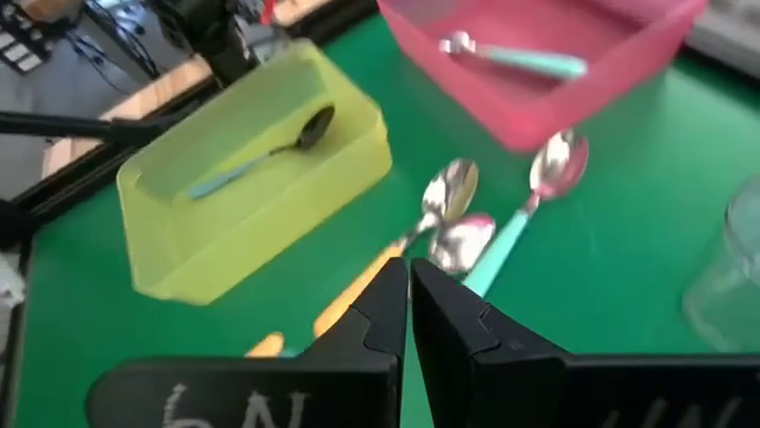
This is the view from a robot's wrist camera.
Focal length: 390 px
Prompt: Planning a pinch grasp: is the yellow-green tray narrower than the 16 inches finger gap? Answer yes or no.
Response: yes

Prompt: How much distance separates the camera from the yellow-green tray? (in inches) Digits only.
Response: 16.8

